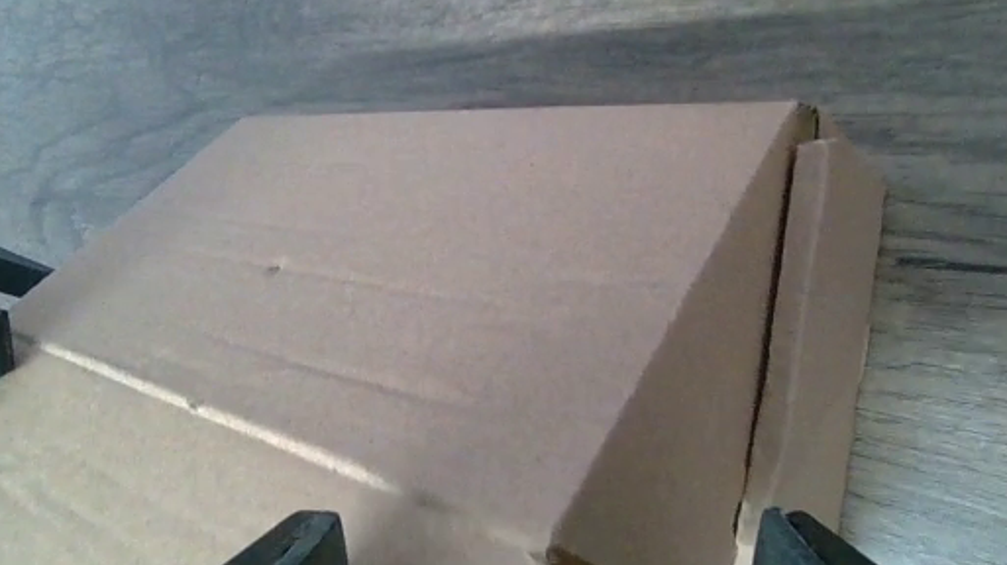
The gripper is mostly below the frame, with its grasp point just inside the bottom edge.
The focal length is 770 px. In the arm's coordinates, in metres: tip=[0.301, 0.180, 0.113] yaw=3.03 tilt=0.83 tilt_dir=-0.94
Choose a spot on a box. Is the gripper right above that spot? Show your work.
Box: at (470, 332)
Where the gripper would land: (550, 554)
Error right in the image ≈ -0.021 m
Error up in the image ≈ 0.029 m
Image right, in the arm's axes = (cos(yaw), sin(yaw)) = (cos(3.03), sin(3.03)) = (-0.994, 0.111)
Image up, in the arm's axes = (-sin(yaw), cos(yaw)) = (-0.111, -0.994)
Move = error right · image right + error up · image up = -0.021 · (-0.994, 0.111) + 0.029 · (-0.111, -0.994) = (0.018, -0.031) m
Goal = tip + move = (0.301, 0.180) + (0.018, -0.031) = (0.319, 0.149) m
Length of the move = √(0.018² + (-0.031)²) = 0.036 m
Lined up (within 0.02 m)? 0.036 ≥ 0.02, so no
